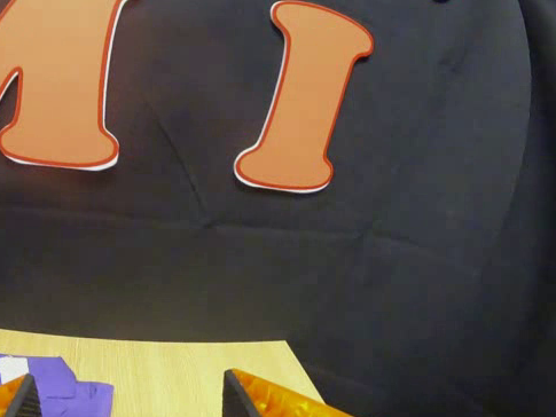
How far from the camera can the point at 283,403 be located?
117 mm

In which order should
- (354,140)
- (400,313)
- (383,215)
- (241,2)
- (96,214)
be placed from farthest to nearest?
1. (400,313)
2. (383,215)
3. (354,140)
4. (96,214)
5. (241,2)

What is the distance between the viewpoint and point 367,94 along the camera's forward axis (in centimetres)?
52.1

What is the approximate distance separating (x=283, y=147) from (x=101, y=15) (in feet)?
0.97

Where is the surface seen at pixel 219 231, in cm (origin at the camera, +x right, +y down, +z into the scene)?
(-8.6, 3.9, 54.3)

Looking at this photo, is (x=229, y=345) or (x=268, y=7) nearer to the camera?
(x=268, y=7)

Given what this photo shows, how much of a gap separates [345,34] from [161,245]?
1.431 ft

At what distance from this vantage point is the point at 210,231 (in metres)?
0.54

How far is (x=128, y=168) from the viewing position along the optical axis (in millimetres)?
435

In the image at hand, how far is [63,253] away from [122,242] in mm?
91

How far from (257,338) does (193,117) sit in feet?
1.73

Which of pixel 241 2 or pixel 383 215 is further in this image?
pixel 383 215

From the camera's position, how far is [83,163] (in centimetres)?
40.1

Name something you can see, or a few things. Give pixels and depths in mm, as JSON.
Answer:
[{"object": "cloth wall", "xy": [127, 254], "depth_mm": 506}, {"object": "bare worktop", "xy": [173, 380], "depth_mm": 563}]

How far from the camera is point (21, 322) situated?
51.3 centimetres

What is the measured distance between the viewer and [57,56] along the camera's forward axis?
327mm

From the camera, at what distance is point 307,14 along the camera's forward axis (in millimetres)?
427

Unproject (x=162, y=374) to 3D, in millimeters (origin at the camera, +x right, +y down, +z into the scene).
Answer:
(-180, 330, 569)
